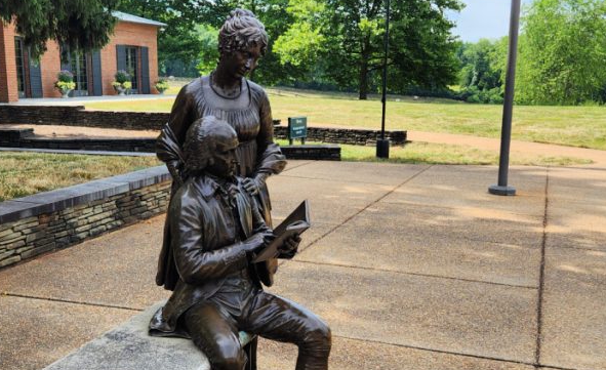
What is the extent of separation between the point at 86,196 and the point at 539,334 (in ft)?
15.8

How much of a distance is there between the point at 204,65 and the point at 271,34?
5.49 metres

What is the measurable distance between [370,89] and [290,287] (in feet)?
170

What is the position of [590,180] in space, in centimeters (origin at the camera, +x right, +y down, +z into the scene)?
(571, -7, 1338)

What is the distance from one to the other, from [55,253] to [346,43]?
35.8 metres

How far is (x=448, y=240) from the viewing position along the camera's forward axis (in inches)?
301

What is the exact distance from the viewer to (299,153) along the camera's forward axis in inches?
608

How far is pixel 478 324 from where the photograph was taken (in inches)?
194

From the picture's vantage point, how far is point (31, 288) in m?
5.47

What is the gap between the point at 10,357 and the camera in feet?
13.3

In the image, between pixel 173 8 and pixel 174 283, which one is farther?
pixel 173 8

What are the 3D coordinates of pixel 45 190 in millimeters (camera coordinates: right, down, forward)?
(-3060, 62, 7760)

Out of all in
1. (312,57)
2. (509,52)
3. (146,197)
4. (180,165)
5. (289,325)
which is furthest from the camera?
(312,57)

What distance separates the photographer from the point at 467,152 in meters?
17.7

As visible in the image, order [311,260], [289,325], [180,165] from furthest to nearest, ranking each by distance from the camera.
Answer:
[311,260], [180,165], [289,325]

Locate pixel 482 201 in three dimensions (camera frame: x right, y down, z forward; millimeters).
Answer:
(2799, 264, 10420)

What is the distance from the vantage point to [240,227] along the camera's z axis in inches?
123

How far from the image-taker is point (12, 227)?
614 cm

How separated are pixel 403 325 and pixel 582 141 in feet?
60.9

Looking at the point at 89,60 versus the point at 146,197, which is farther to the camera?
the point at 89,60

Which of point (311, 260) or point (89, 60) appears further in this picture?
point (89, 60)

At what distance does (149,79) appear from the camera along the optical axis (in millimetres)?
37207

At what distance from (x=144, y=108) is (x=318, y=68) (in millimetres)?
29826
